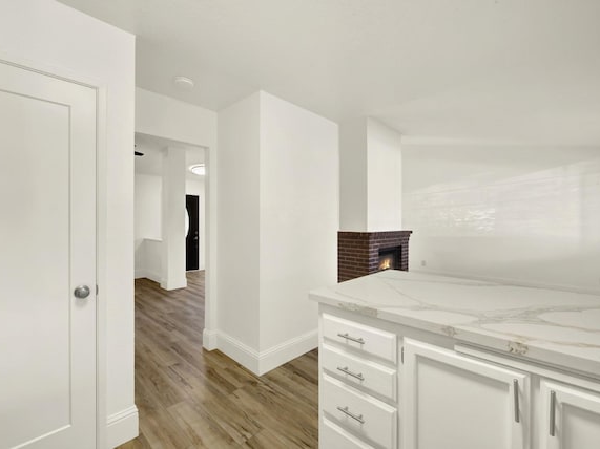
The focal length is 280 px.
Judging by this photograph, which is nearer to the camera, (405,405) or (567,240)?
(405,405)

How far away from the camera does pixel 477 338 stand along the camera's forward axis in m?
0.91

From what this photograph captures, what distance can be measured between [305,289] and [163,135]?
2.05 meters

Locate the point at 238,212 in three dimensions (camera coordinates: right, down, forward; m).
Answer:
(-0.60, -0.12, 2.76)

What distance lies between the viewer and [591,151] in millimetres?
4625

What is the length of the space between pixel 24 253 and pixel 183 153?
13.5 ft

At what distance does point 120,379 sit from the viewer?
174 cm

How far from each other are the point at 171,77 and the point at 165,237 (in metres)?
3.68

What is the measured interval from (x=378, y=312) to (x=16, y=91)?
2.01 metres

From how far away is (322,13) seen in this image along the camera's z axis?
1.62 metres

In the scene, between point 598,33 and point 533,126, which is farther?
point 533,126

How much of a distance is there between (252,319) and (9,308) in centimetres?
159

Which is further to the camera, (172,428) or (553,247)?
(553,247)

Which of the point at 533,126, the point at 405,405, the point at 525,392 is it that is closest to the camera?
the point at 525,392

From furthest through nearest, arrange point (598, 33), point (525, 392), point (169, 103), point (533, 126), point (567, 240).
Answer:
point (567, 240)
point (533, 126)
point (169, 103)
point (598, 33)
point (525, 392)

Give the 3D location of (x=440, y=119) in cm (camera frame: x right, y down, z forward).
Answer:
(172, -129, 333)

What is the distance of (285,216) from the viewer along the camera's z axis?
2.75 meters

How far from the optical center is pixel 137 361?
2679mm

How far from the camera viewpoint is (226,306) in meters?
2.89

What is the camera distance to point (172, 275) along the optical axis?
5.36 m

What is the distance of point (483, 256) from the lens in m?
5.85

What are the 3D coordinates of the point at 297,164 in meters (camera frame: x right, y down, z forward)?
(-0.02, -0.63, 2.89)

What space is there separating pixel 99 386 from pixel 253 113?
2302mm
